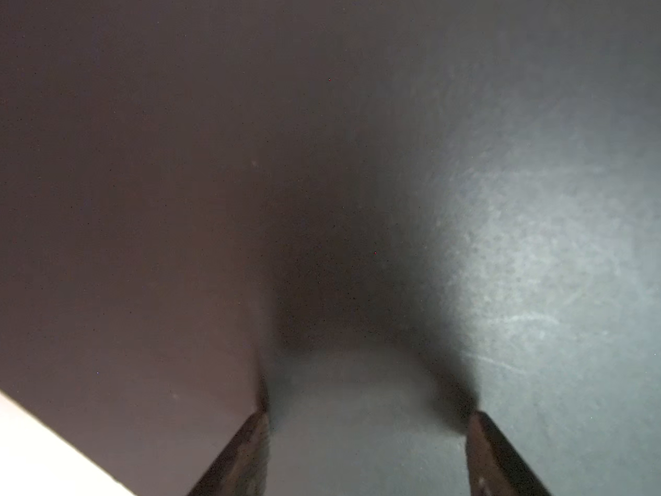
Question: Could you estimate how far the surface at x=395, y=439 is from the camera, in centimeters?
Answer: Its depth is about 10.1 cm.

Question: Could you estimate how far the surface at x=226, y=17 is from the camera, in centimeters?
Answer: Its depth is about 6.2 cm.

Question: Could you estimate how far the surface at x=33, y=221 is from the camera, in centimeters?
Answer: Its depth is about 8.1 cm.

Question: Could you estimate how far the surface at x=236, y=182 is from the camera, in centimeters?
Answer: Its depth is about 7.4 cm.

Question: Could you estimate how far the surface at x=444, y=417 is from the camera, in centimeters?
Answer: Its depth is about 9.6 cm.

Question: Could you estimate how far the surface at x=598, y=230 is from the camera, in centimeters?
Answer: Its depth is about 7.1 cm.

